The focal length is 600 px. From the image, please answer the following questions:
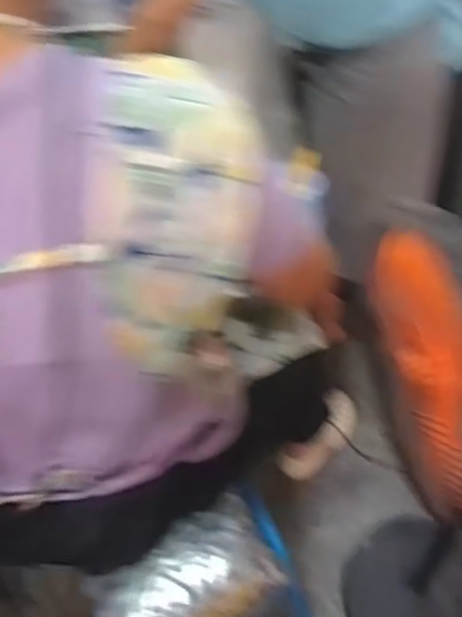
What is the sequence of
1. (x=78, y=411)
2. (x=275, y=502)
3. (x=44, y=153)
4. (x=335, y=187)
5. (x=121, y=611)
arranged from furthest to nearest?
(x=275, y=502) > (x=335, y=187) > (x=121, y=611) > (x=78, y=411) > (x=44, y=153)

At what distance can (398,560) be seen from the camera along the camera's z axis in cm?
131.9

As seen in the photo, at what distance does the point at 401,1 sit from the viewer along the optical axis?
1.073 meters

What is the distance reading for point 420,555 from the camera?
1.310 metres

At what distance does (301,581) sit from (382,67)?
114.1 cm

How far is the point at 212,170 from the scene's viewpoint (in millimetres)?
494

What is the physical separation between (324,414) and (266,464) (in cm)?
19.9

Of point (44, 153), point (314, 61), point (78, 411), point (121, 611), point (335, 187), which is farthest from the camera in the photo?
point (335, 187)

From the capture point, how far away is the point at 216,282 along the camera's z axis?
52.7 cm

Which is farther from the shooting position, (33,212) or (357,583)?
(357,583)

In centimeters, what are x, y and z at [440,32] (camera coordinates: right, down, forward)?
(39.1, -51.6, 108.5)

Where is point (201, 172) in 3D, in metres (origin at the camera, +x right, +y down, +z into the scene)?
(-0.022, -0.109, 0.492)

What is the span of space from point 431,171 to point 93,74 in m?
0.951

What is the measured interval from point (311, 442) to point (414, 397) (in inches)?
38.72

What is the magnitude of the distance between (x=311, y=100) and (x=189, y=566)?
932 millimetres

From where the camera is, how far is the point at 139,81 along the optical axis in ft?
1.578

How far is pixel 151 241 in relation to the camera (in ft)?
1.629

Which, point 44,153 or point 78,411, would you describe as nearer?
point 44,153

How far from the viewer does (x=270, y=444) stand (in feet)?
5.017

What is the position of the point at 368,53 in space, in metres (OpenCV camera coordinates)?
(0.268, -0.495, 1.148)

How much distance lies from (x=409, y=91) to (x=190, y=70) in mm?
805

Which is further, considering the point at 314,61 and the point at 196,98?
the point at 314,61

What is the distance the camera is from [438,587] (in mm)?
1282
